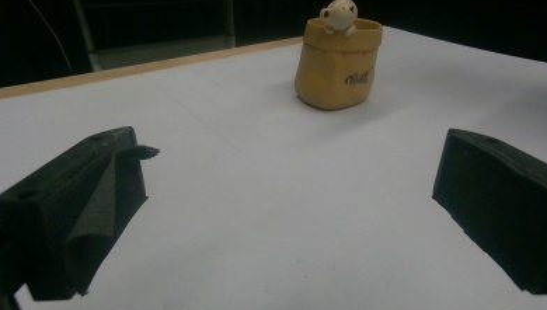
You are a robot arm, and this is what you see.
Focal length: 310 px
| farther from lens, the surface at (271, 183) or the surface at (540, 257) | the surface at (271, 183) |
| the surface at (39, 93) z-depth | 42.6 centimeters |
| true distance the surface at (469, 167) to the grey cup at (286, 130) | grey cup not visible |
| the cup observed depth | 39.2 centimeters |
